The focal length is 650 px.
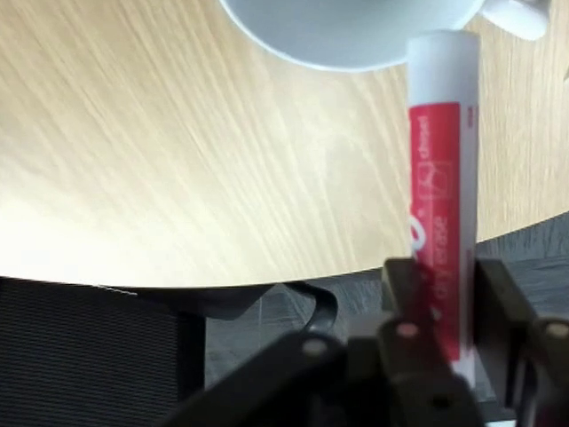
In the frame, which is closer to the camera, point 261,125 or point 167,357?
point 261,125

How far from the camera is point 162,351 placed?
107.4cm

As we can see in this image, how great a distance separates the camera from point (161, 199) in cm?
44.5

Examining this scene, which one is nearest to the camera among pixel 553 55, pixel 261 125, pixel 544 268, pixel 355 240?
pixel 553 55

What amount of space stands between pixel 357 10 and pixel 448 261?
136 mm

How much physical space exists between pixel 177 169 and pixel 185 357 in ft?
2.372

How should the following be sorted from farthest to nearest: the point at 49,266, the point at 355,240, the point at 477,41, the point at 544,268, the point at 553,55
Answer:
the point at 544,268, the point at 49,266, the point at 355,240, the point at 553,55, the point at 477,41

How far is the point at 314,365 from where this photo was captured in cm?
11.3

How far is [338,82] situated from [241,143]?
7.5 cm

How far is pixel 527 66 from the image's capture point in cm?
35.0

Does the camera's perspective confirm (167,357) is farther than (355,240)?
Yes

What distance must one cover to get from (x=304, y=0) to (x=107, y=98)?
161 millimetres

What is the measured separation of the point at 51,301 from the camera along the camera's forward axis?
3.415 feet

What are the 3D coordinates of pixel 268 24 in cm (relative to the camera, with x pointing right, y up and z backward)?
(-0.5, 6.5, -22.5)

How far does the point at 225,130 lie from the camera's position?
1.275 ft

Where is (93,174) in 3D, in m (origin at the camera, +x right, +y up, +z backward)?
(-0.121, 0.025, -0.424)

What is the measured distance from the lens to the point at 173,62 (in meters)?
0.347

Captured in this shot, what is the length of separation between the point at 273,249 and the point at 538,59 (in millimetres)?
238

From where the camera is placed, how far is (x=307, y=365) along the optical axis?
0.114 meters

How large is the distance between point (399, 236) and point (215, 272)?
15.1cm

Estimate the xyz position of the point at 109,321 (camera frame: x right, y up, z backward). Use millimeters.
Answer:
(-280, -175, -1063)

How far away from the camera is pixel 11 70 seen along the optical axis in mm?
354

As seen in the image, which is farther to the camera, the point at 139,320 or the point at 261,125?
the point at 139,320
